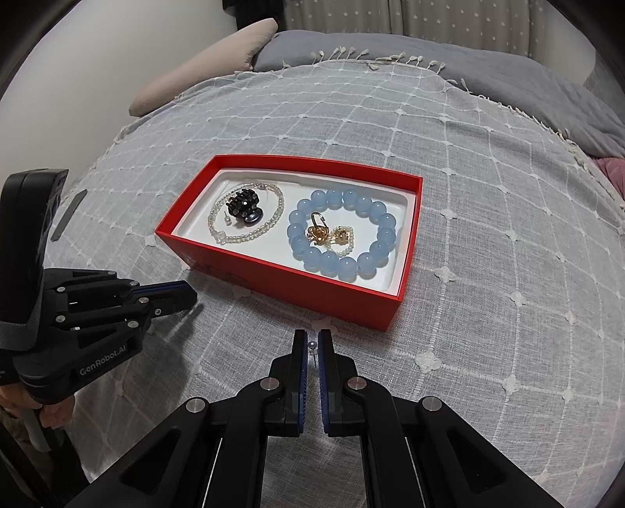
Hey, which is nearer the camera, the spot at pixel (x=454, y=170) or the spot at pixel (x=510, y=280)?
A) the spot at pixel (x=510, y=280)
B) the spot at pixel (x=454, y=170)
A)
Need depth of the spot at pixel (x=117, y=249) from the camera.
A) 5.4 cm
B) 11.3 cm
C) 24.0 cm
C)
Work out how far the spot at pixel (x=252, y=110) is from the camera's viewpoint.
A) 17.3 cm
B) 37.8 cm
B)
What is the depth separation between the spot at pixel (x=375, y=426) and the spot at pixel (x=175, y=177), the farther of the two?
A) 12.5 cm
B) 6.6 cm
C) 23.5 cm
C)
